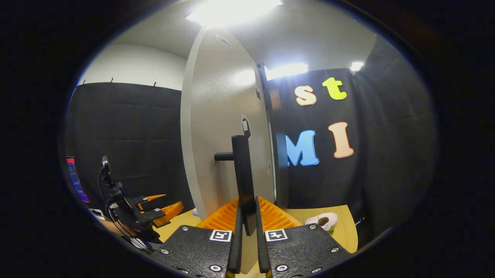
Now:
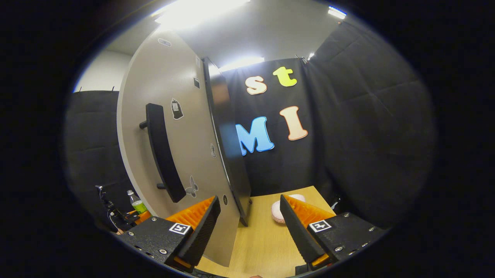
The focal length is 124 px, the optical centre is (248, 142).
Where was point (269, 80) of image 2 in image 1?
[318, 91]
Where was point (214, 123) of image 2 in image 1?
[271, 138]
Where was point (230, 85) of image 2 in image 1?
[280, 93]
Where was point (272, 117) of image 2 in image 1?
[320, 131]
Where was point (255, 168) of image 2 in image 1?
[296, 181]
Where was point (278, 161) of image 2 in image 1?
[320, 177]
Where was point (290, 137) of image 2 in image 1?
[335, 154]
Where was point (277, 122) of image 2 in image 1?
[325, 137]
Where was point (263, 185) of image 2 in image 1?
[300, 199]
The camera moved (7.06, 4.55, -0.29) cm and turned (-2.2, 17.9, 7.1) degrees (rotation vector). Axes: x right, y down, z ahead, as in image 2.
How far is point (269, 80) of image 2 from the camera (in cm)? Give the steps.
Same point in image 1: (318, 91)
Lens distortion: too large to triangulate
Depth by eye ≈ 102.2 cm
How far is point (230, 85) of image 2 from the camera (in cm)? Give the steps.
Same point in image 1: (280, 93)
Lens distortion: too large to triangulate
Depth by eye ≈ 108.7 cm
